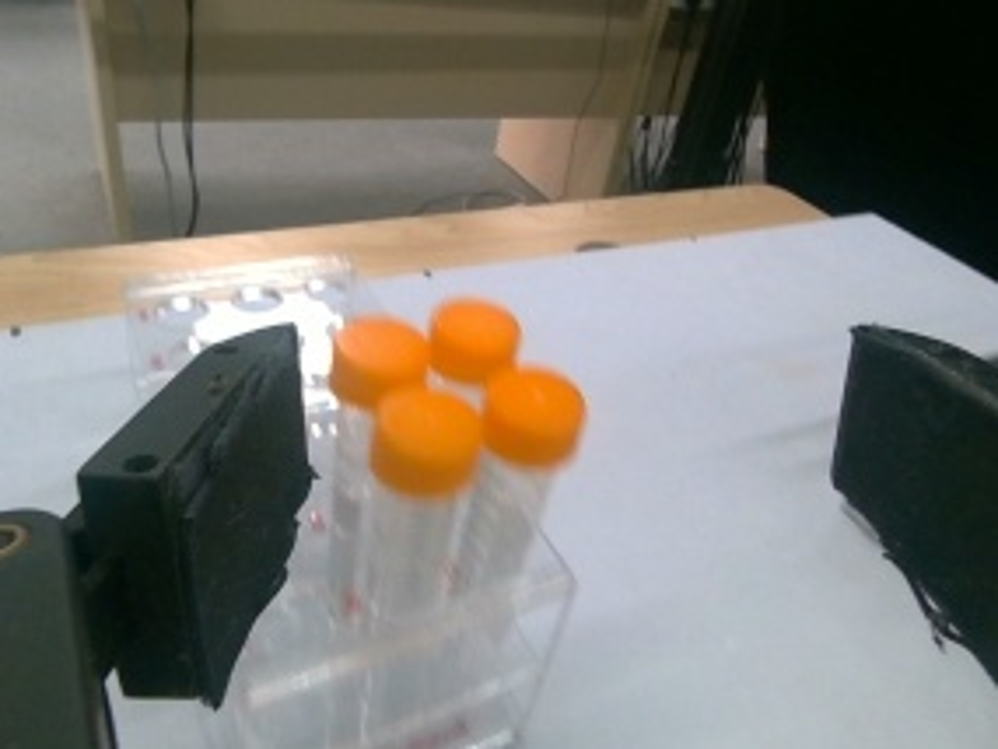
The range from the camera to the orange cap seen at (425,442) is 14 centimetres.
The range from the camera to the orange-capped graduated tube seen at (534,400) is 15 centimetres.
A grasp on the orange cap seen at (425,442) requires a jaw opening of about 2 centimetres.
